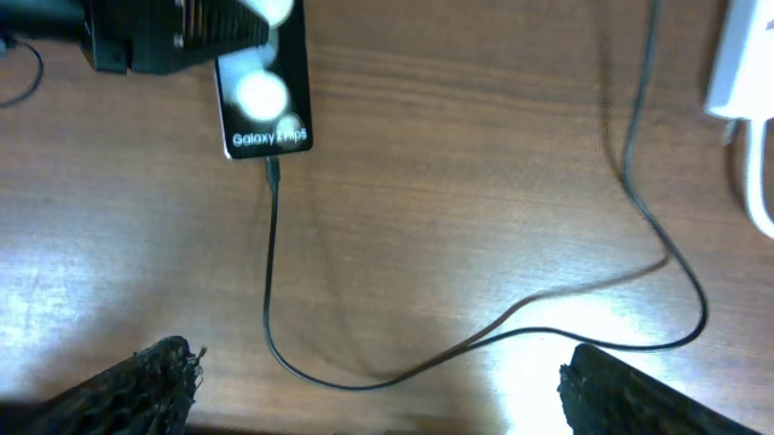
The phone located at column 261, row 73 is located 0.262 m from the end effector's fingertips.
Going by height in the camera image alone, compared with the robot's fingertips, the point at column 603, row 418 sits lower.
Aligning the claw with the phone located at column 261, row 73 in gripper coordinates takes 0.093 m to the left and 0.047 m up.
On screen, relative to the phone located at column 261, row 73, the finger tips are lower.
